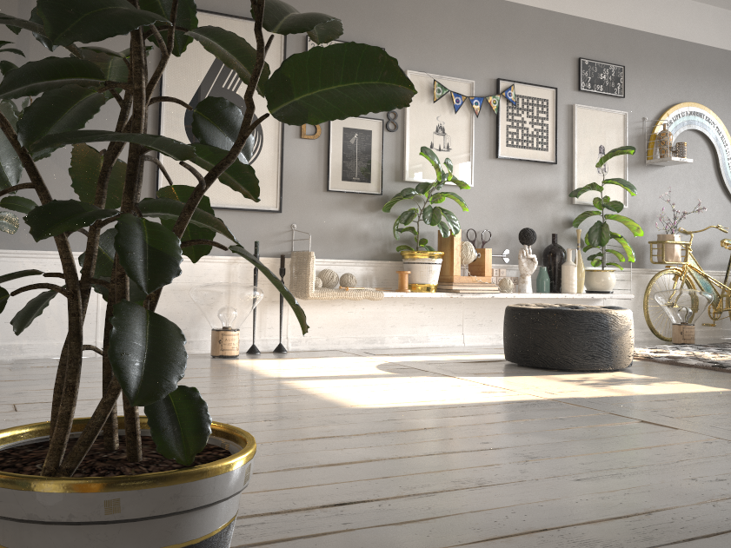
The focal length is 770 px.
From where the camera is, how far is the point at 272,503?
1732mm

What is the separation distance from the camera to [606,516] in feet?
5.60

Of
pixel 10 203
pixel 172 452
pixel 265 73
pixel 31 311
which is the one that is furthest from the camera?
pixel 10 203

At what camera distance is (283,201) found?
4965 mm

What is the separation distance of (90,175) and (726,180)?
269 inches

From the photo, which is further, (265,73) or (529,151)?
(529,151)

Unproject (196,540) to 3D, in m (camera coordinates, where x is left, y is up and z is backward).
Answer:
(0.19, -0.30, -0.89)

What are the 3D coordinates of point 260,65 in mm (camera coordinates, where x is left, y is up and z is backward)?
(137, 271, -983)

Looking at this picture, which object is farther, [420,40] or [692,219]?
[692,219]

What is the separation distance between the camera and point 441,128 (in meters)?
5.51

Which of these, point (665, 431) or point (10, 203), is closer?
point (665, 431)

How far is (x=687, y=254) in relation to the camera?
6.37 meters

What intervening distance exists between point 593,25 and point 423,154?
2.32 m

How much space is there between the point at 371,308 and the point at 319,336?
0.43 metres

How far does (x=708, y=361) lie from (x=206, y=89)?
11.4 ft

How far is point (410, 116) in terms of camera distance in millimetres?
5385

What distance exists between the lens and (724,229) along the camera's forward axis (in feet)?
21.0

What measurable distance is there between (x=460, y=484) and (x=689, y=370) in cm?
297

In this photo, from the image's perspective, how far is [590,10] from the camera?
6.21 m

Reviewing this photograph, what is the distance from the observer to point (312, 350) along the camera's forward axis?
5.03m

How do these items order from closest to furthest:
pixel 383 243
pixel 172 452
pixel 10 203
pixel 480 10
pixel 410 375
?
pixel 172 452 < pixel 10 203 < pixel 410 375 < pixel 383 243 < pixel 480 10

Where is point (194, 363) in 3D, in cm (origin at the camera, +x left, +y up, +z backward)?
(93, -48, -420)

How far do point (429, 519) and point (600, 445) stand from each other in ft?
3.15
